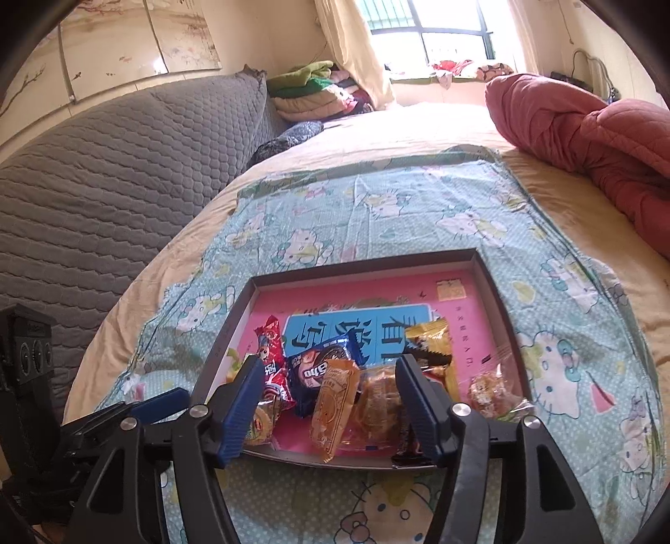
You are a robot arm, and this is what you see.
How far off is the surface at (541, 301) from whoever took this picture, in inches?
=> ~8.8 in.
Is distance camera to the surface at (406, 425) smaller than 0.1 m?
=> No.
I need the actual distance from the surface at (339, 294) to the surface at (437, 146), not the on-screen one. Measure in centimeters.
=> ~59.5 cm.
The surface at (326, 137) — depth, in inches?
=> ~41.6 in.
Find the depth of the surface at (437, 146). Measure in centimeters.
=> ~61.0 cm.
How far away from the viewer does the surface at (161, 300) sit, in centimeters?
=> ~42.6 cm.
